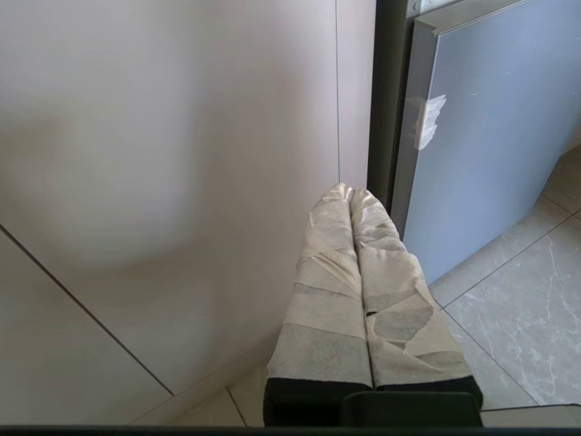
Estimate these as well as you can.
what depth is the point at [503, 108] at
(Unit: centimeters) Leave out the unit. 72.0
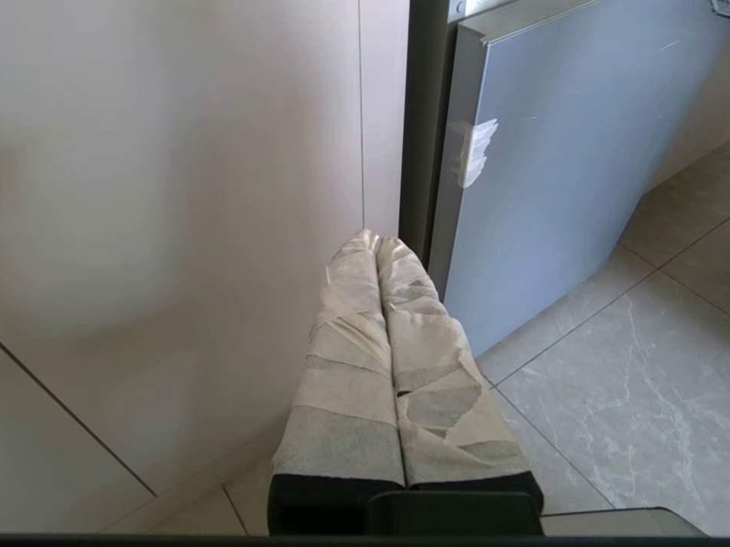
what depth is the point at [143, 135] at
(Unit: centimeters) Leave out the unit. 44.0
